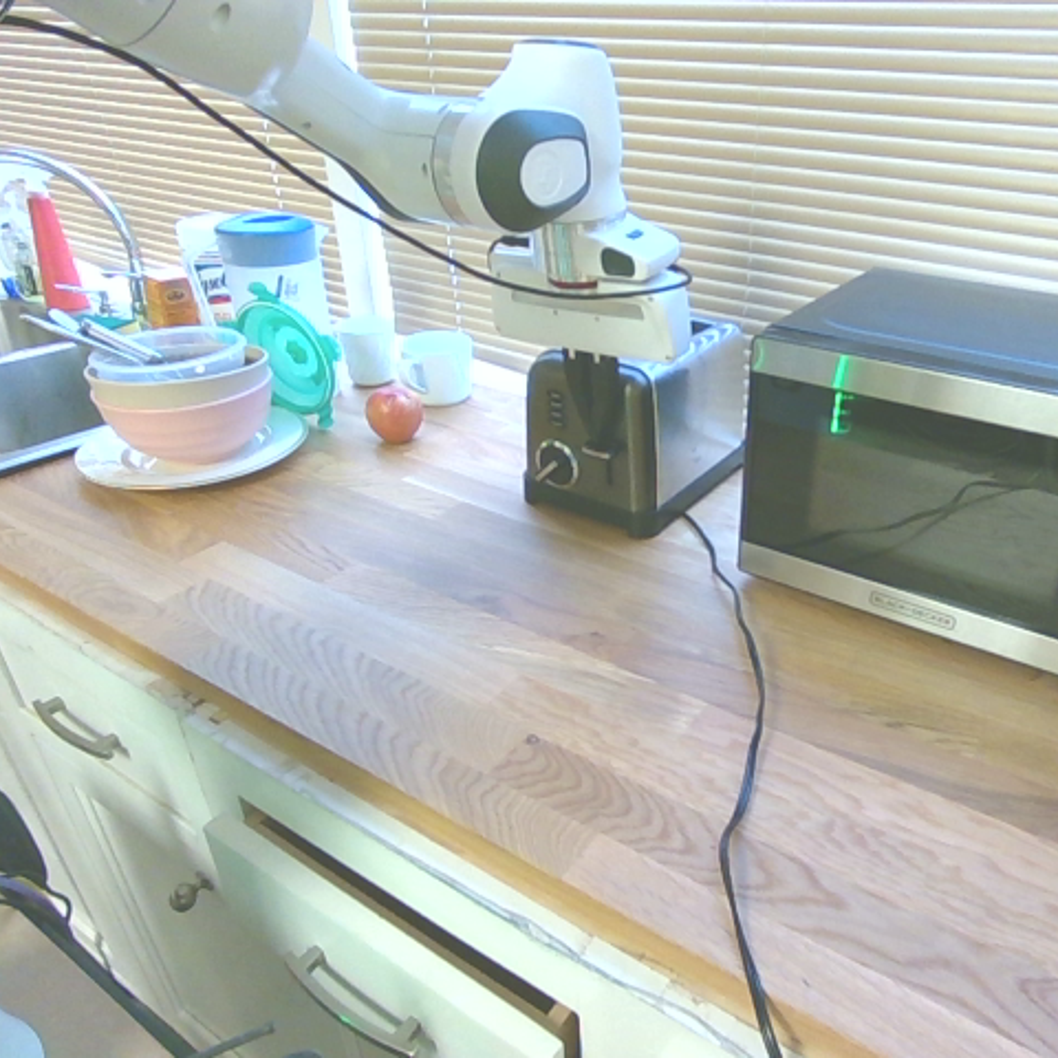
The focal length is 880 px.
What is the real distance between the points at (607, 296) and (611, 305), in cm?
0.8
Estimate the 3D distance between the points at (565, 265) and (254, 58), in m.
0.30
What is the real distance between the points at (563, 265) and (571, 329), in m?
0.07
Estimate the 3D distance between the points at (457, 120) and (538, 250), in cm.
13.9
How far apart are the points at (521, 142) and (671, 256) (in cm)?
16.4
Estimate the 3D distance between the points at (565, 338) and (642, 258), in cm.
13.1
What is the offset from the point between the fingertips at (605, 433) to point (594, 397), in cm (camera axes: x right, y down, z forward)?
-0.9, -3.0, -3.0
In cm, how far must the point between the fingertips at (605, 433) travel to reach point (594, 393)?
4.7
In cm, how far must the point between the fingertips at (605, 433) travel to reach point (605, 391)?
5.6
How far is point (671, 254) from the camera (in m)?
0.73
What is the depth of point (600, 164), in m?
0.69
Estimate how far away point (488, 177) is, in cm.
61.2
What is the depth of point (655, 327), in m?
0.75
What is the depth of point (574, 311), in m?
0.79
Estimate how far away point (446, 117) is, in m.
0.62
